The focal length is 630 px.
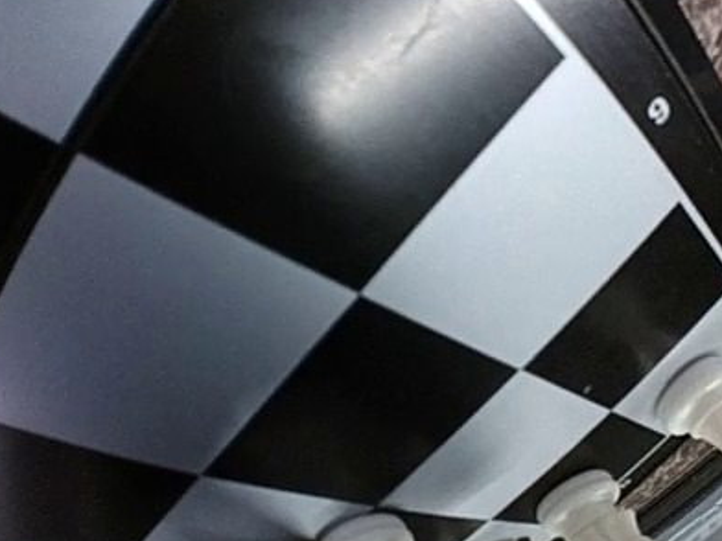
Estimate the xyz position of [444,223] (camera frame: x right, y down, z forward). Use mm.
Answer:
(8, -5, 63)

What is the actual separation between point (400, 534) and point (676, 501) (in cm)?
17.6

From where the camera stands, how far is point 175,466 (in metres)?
0.071

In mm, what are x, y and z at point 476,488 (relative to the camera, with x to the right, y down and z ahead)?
(19, 37, 102)

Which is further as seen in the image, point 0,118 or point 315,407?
point 315,407

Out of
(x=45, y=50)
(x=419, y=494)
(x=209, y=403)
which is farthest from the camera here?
(x=419, y=494)

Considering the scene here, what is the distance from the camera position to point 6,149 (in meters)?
0.043

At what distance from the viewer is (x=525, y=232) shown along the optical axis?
0.068 metres

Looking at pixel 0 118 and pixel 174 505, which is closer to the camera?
pixel 0 118

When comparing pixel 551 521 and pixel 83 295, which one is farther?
pixel 551 521

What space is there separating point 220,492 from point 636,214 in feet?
0.209

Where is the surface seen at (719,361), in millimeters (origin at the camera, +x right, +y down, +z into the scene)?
(68, 18, 107)

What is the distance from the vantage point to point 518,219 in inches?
2.63

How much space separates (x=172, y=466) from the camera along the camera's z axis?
2.80 inches

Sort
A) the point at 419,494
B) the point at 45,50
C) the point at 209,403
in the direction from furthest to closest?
the point at 419,494 → the point at 209,403 → the point at 45,50

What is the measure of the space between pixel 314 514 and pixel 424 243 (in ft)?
0.156

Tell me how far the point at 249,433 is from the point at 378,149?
3.7cm

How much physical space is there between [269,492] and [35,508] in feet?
0.101

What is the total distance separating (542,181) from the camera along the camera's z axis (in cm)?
6.5

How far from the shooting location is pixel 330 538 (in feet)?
0.306

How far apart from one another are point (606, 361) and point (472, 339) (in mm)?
30

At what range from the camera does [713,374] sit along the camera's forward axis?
10.4cm

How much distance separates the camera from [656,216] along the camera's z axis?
0.248 ft
